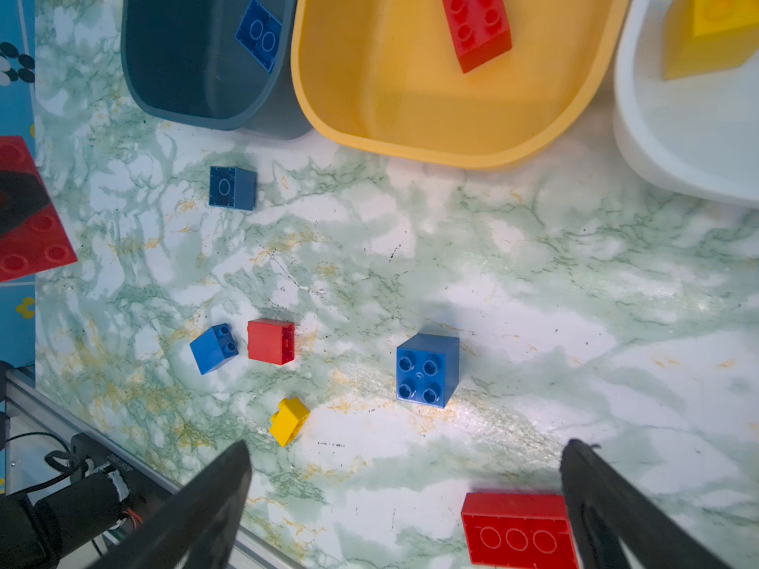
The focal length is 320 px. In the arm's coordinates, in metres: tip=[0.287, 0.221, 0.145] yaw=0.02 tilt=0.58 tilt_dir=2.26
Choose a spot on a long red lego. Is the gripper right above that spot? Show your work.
Long red lego: pixel (478, 28)
Going straight down, the gripper lands at: (473, 351)
Offset right in the picture ≈ 0.007 m
Offset up in the picture ≈ 0.184 m
Picture right, in the arm's axes = (cos(yaw), sin(yaw)) = (cos(0.02), sin(0.02)) = (1.000, 0.020)
Picture up, in the arm's axes = (-sin(yaw), cos(yaw)) = (-0.020, 1.000)
Move = offset right × picture right + offset up × picture up = 0.007 × (1.000, 0.020) + 0.184 × (-0.020, 1.000) = (0.003, 0.184) m
New position = tip + move = (0.287, 0.221) + (0.003, 0.184) = (0.290, 0.405) m
Distance to move = √(0.003² + 0.184²) = 0.184 m
Lined up (within 0.02 m)? 0.184 ≥ 0.02, so no
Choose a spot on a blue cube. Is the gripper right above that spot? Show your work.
Blue cube: pixel (428, 354)
Going straight down, the gripper lands at: (473, 351)
Offset right in the picture ≈ -0.021 m
Offset up in the picture ≈ 0.004 m
Picture right, in the arm's axes = (cos(yaw), sin(yaw)) = (cos(0.02), sin(0.02)) = (1.000, 0.020)
Picture up, in the arm's axes = (-sin(yaw), cos(yaw)) = (-0.020, 1.000)
Move = offset right × picture right + offset up × picture up = -0.021 × (1.000, 0.020) + 0.004 × (-0.020, 1.000) = (-0.021, 0.004) m
New position = tip + move = (0.287, 0.221) + (-0.021, 0.004) = (0.266, 0.225) m
Distance to move = √((-0.021)² + 0.004²) = 0.021 m
Lined up (within 0.02 m)? 0.021 ≥ 0.02, so no
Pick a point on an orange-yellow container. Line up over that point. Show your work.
Orange-yellow container: pixel (386, 93)
Going straight down, the gripper lands at: (473, 351)
Offset right in the picture ≈ -0.061 m
Offset up in the picture ≈ 0.171 m
Picture right, in the arm's axes = (cos(yaw), sin(yaw)) = (cos(0.02), sin(0.02)) = (1.000, 0.020)
Picture up, in the arm's axes = (-sin(yaw), cos(yaw)) = (-0.020, 1.000)
Move = offset right × picture right + offset up × picture up = -0.061 × (1.000, 0.020) + 0.171 × (-0.020, 1.000) = (-0.064, 0.170) m
New position = tip + move = (0.287, 0.221) + (-0.064, 0.170) = (0.223, 0.391) m
Distance to move = √((-0.064)² + 0.170²) = 0.182 m
Lined up already (within 0.02 m)? 0.182 ≥ 0.02, so no
